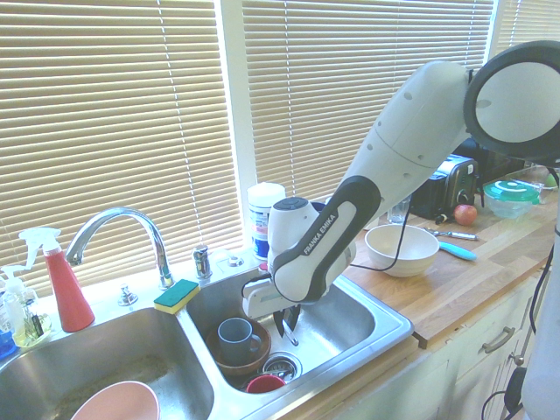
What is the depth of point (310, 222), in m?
0.645
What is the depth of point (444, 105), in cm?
41.0
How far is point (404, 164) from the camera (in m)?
0.461
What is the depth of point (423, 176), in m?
0.477
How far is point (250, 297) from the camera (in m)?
0.712
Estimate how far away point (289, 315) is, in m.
0.801
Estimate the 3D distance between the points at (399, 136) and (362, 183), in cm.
7.8
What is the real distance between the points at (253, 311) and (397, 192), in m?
0.410
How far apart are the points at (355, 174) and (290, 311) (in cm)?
42.1
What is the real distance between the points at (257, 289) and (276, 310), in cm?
8.0
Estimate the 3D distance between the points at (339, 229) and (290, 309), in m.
0.354
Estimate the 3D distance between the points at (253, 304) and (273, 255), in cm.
11.8
